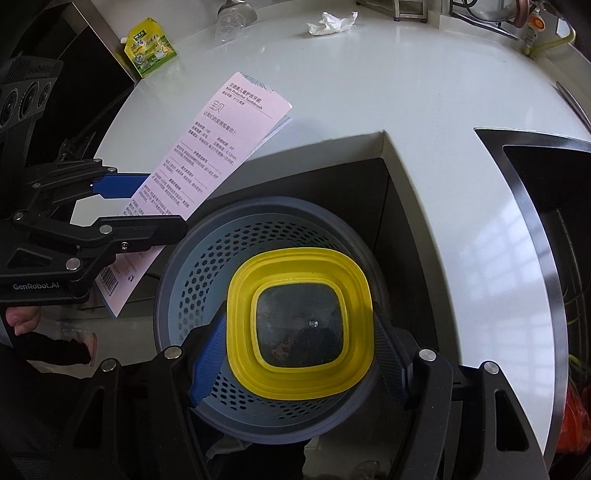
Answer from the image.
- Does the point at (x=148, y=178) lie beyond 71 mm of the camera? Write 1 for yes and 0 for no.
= 1
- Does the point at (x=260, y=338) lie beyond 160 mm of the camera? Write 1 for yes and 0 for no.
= 0
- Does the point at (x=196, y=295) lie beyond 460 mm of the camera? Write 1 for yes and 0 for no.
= 0
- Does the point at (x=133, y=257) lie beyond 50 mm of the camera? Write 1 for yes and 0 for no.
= 1
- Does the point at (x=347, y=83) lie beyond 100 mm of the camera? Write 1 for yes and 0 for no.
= 1
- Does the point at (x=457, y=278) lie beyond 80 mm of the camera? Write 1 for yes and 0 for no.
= 1
